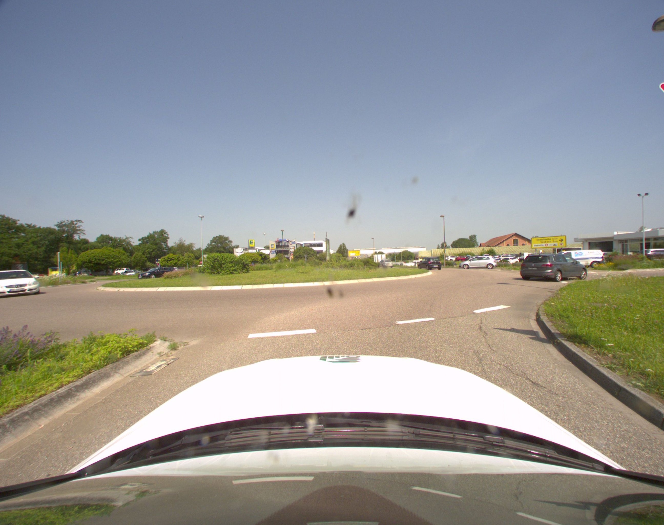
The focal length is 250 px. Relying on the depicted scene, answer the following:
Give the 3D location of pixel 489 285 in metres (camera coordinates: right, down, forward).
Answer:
(7.17, 1.15, 11.66)

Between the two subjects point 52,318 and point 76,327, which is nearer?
point 76,327

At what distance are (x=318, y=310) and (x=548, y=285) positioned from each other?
11291 millimetres

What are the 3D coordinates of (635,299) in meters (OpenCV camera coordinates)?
(8.30, 1.05, 6.89)

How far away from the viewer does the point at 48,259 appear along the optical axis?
216ft

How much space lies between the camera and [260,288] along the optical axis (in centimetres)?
1192

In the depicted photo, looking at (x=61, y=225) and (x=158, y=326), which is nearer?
(x=158, y=326)

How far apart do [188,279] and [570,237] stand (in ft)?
97.6

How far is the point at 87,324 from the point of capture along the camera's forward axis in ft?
21.1

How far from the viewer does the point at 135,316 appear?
7.13m

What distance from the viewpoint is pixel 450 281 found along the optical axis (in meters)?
13.8

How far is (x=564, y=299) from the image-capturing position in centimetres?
698

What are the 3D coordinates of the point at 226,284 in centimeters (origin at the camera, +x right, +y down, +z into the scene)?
(-561, 120, 1261)

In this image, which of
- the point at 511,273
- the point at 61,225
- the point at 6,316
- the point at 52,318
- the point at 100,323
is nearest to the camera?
the point at 100,323

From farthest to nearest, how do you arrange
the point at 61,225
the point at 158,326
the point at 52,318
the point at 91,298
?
the point at 61,225
the point at 91,298
the point at 52,318
the point at 158,326

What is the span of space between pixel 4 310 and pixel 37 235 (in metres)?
86.7

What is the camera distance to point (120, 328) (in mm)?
5946

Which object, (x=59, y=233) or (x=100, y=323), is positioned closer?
(x=100, y=323)

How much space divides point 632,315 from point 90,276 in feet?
203

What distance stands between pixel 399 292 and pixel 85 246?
339 feet

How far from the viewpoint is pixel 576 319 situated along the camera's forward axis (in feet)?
15.1

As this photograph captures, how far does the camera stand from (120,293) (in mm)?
12702

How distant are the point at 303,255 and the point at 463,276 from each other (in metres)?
47.4
